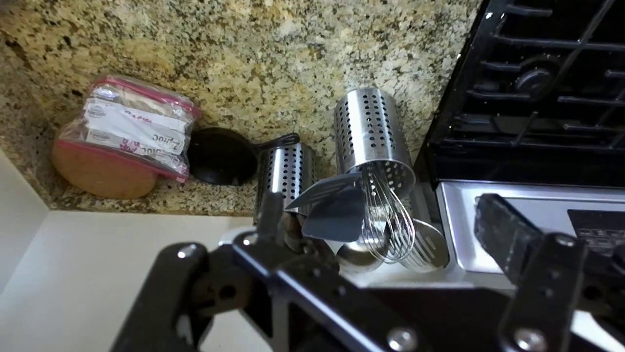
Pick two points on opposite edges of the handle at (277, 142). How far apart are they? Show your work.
True size ~ 9.4 cm
Opposite edges: (256, 149), (299, 136)
Size in the image = sqrt((299 - 256)**2 + (149 - 136)**2) = 45 px
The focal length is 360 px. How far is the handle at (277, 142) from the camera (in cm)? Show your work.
Distance from the camera = focal length * true size / size in the image = 360 * 9.4 / 45 = 75.2 cm
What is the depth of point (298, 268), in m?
0.093
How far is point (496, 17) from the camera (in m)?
0.523
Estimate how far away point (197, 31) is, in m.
0.551
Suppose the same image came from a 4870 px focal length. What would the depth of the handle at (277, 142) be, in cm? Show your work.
Distance from the camera = focal length * true size / size in the image = 4870 * 9.4 / 45 = 1017.3 cm
